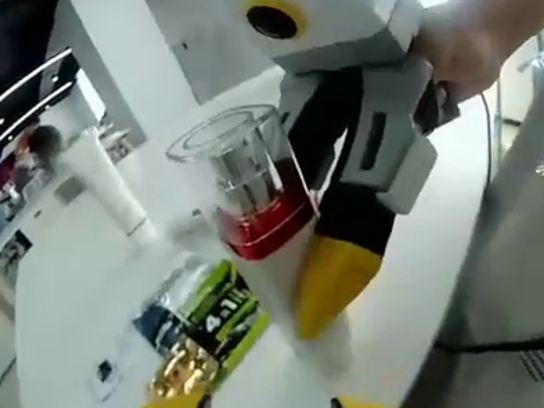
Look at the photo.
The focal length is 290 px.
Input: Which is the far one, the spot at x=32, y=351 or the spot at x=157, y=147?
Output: spot at x=157, y=147
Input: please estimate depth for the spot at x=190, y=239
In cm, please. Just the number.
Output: 36.5
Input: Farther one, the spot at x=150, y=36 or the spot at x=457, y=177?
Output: spot at x=150, y=36
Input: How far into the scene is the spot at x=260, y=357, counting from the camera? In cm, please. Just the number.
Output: 19.7
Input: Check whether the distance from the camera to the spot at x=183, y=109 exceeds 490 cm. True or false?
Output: False.
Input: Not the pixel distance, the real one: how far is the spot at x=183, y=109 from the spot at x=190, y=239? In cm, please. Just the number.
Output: 272.5
